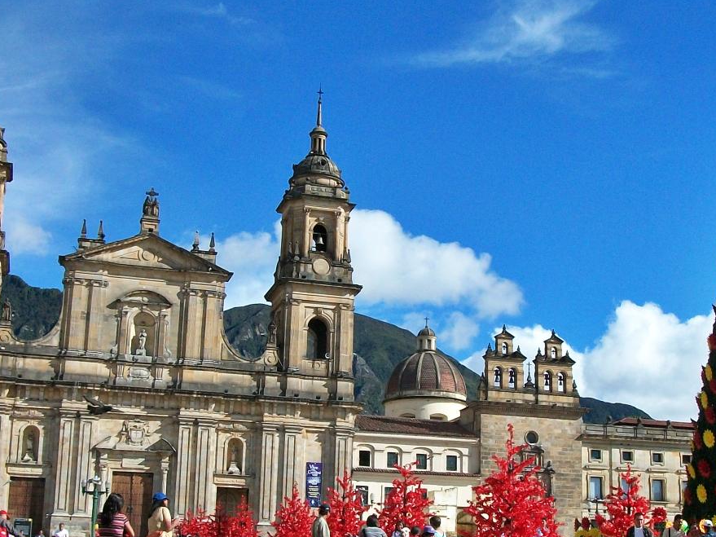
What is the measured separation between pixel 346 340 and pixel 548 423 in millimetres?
15004

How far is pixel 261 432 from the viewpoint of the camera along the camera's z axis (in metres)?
52.3

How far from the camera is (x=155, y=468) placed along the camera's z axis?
167 feet

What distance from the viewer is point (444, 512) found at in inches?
2403

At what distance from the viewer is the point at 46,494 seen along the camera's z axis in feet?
162

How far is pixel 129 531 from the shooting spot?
13528mm

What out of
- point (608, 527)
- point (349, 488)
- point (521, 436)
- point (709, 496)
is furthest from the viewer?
point (521, 436)

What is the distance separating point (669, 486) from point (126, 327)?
3567cm

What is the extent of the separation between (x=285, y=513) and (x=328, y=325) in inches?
606

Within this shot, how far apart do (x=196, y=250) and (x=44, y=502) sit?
1366 cm

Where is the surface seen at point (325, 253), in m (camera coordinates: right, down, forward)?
(-1.63, -0.76, 56.18)

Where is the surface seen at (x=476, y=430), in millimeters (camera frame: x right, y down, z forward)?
(6834, 9327, 63032)

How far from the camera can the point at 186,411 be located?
51.7 meters

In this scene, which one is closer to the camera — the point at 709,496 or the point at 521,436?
the point at 709,496

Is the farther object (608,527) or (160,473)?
(160,473)

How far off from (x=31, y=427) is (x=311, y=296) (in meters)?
14.3

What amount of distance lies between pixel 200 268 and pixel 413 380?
22.7 metres

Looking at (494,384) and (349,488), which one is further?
(494,384)

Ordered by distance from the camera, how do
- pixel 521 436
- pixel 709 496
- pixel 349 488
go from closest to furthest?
1. pixel 709 496
2. pixel 349 488
3. pixel 521 436

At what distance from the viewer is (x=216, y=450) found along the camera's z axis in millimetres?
51724

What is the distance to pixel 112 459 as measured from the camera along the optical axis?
5063cm

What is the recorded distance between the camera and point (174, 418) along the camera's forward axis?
51.7 metres

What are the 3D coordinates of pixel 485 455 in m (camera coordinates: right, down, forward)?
(7.22, 10.54, 61.82)
